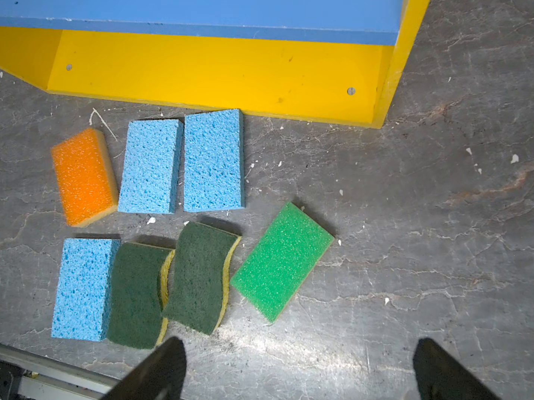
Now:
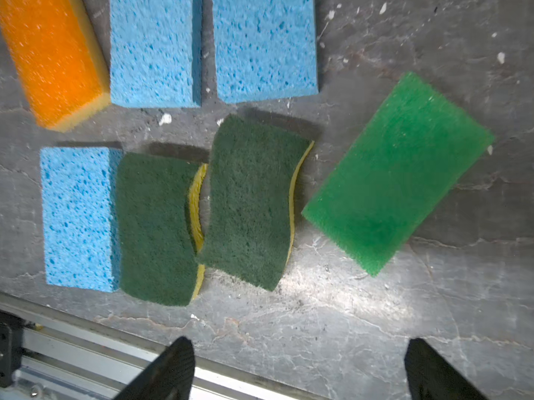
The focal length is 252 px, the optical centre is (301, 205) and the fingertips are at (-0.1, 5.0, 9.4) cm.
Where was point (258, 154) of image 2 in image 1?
[205, 245]
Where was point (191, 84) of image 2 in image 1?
[169, 202]
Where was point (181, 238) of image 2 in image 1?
[153, 300]
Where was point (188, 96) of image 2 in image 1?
[166, 209]
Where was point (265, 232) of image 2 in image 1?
[206, 294]
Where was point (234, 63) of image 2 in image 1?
[195, 192]
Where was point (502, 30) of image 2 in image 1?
[340, 178]
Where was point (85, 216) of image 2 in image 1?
[88, 285]
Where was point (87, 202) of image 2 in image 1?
[91, 275]
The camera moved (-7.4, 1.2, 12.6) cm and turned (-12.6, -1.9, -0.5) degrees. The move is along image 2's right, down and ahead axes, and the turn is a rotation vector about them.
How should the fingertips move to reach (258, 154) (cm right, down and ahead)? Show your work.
Match in image 1: (205, 245)
Lens distortion: small
Corrected for the turn = (205, 245) rotated by (12.6, 1.9, 0.5) degrees = (215, 188)
Disparity in x = 215 - 258 = -43 px
Pixels from centre = 215 - 301 = -86 px
Depth = (focal length · move right - pixels from centre · move ahead) / disparity = (252 · (-7.4) - (-86) · 12.6) / (-43) = (-1864.8 - (-1083.6)) / (-43) = -781.2 / (-43) = 18.2 cm
Right of the camera ≈ -3.1 cm
Down from the camera ≈ -3.5 cm
From the fingertips = (right, down, depth) - fingertips = (-3.1, -3.5, 18.2) - (-0.1, 5.0, 9.4) = (-3.0, -8.5, 8.8) cm
Between the fingers? no
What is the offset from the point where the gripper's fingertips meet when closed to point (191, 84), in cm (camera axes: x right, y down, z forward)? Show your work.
Match in image 1: (169, 202)
Lens distortion: small, but non-square pixels can throw off triangulation
Depth ≈ 19.6 cm
Right of the camera ≈ -8.5 cm
Down from the camera ≈ -8.9 cm
From the fingertips = (right, down, depth) - fingertips = (-8.5, -8.9, 19.6) - (-0.1, 5.0, 9.4) = (-8.4, -13.9, 10.2) cm
Between the fingers? no
